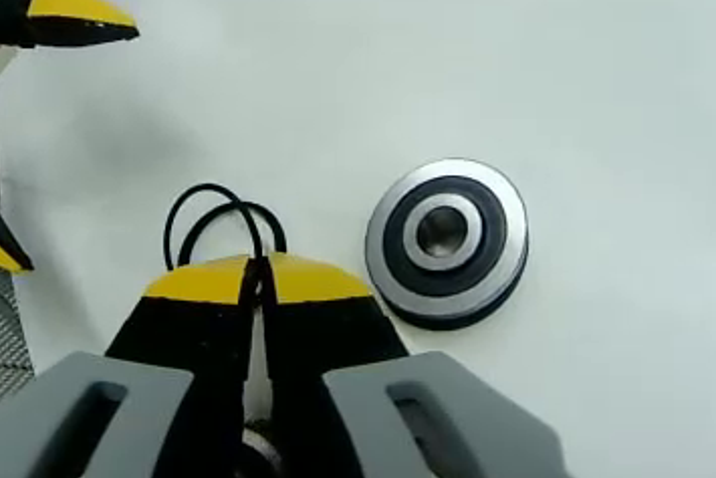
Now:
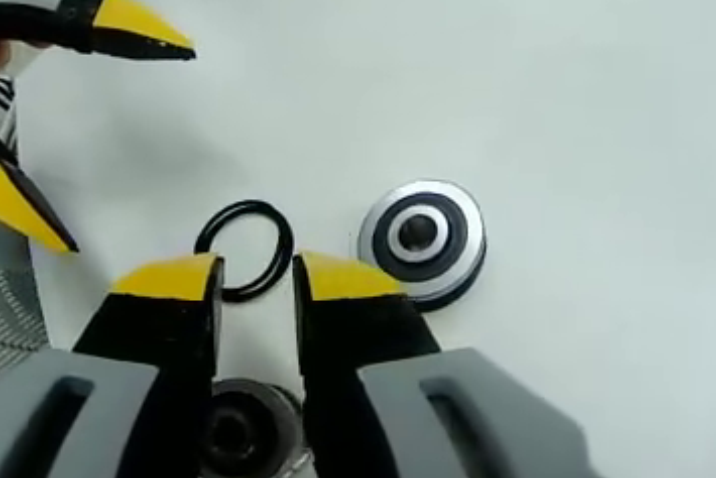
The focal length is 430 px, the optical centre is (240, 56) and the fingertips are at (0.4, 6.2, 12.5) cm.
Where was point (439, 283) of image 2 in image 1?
[472, 296]
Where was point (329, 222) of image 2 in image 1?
[327, 219]
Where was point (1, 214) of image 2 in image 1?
out of view
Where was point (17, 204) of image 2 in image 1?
out of view
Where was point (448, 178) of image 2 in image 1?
[473, 156]
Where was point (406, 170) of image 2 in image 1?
[413, 149]
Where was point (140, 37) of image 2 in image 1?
[77, 21]
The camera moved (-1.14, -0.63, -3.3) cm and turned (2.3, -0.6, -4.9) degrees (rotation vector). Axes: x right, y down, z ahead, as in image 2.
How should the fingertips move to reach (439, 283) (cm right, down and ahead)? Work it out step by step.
In image 1: (472, 296)
Lens distortion: too large to triangulate
Depth by eye ≈ 10.4 cm
Right of the camera ≈ 5.8 cm
Down from the camera ≈ 6.7 cm
From the fingertips = (right, down, depth) - fingertips = (5.8, 6.7, 10.4) - (0.4, 6.2, 12.5) = (5.4, 0.5, -2.1) cm
Between the fingers? no
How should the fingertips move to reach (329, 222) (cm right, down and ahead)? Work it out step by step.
In image 1: (327, 219)
Lens distortion: too large to triangulate
Depth by eye ≈ 15.9 cm
Right of the camera ≈ 3.5 cm
Down from the camera ≈ 6.6 cm
From the fingertips = (right, down, depth) - fingertips = (3.5, 6.6, 15.9) - (0.4, 6.2, 12.5) = (3.1, 0.4, 3.4) cm
Between the fingers? no
